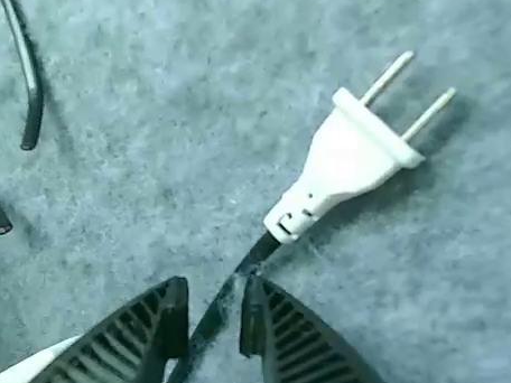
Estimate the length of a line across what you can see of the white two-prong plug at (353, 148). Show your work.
Actual size: about 2.0 cm
Endpoints: (331, 112), (377, 187)
Size in the image = sqrt((377 - 331)^2 + (187 - 112)^2) = 88 px
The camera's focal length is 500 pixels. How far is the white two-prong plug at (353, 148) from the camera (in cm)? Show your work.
Distance = focal length * actual size / size in the image = 500 * 2.0 / 88 = 11.4 cm
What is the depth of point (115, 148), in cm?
16.0
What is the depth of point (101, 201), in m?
0.165
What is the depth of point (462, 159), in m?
0.114
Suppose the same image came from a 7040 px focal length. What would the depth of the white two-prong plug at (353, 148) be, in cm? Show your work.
Distance = focal length * actual size / size in the image = 7040 * 2.0 / 88 = 160.0 cm
